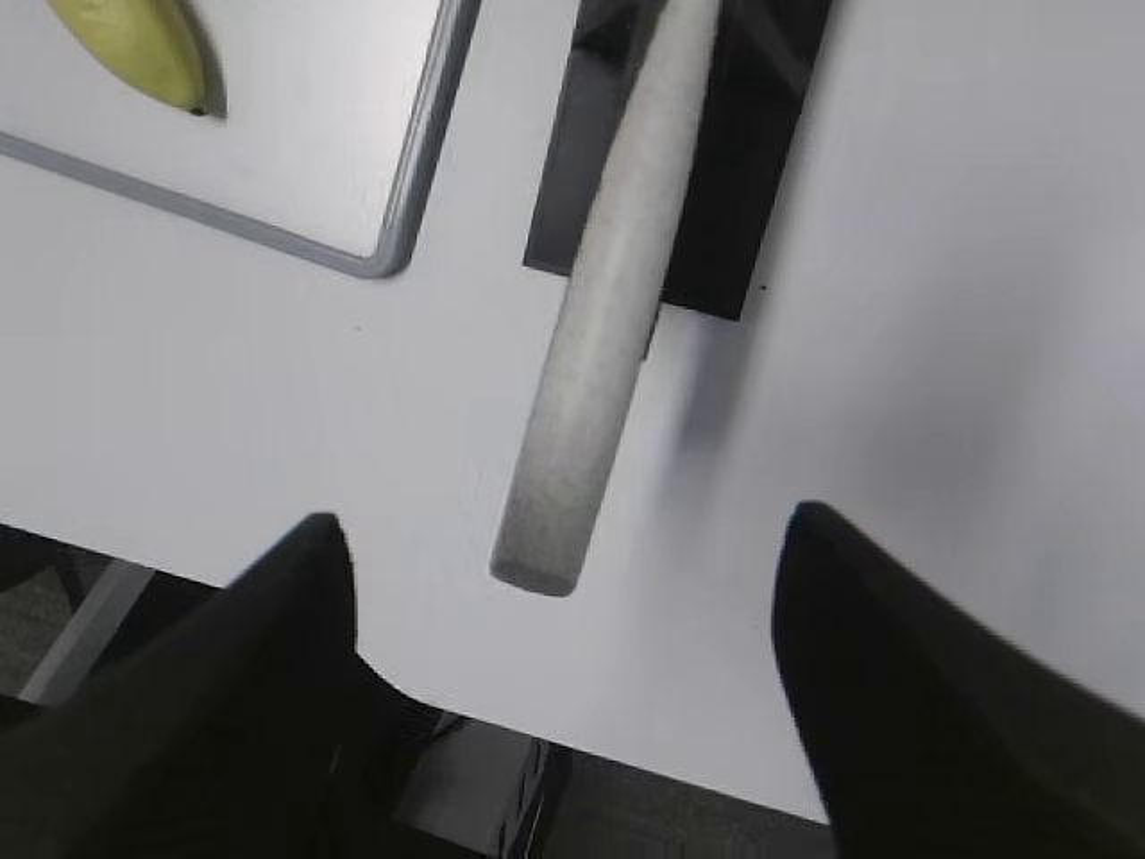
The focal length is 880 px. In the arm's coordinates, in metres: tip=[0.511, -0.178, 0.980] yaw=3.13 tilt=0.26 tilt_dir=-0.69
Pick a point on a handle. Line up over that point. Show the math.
Handle: pixel (610, 308)
Spot straight below the gripper: (615, 460)
Error right in the image ~ -0.002 m
Error up in the image ~ 0.029 m
Image right, in the arm's axes = (cos(yaw), sin(yaw)) = (cos(3.13), sin(3.13)) = (-1.000, 0.012)
Image up, in the arm's axes = (-sin(yaw), cos(yaw)) = (-0.012, -1.000)
Move = error right * image right + error up * image up = -0.002 * (-1.000, 0.012) + 0.029 * (-0.012, -1.000) = (0.002, -0.029) m
New position = tip + move = (0.511, -0.178) + (0.002, -0.029) = (0.513, -0.207) m
Distance to move = sqrt(0.002**2 + (-0.029)**2) = 0.029 m
Lined up before the move (within 0.02 m)? 0.029 >= 0.02, so no
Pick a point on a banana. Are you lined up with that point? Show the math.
Banana: pixel (140, 36)
Spot straight below the gripper: (615, 460)
Error right in the image ~ -0.164 m
Error up in the image ~ 0.091 m
Image right, in the arm's axes = (cos(yaw), sin(yaw)) = (cos(3.13), sin(3.13)) = (-1.000, 0.012)
Image up, in the arm's axes = (-sin(yaw), cos(yaw)) = (-0.012, -1.000)
Move = error right * image right + error up * image up = -0.164 * (-1.000, 0.012) + 0.091 * (-0.012, -1.000) = (0.163, -0.093) m
New position = tip + move = (0.511, -0.178) + (0.163, -0.093) = (0.674, -0.271) m
Distance to move = sqrt(0.163**2 + (-0.093)**2) = 0.188 m
Lined up (within 0.02 m)? 0.188 >= 0.02, so no
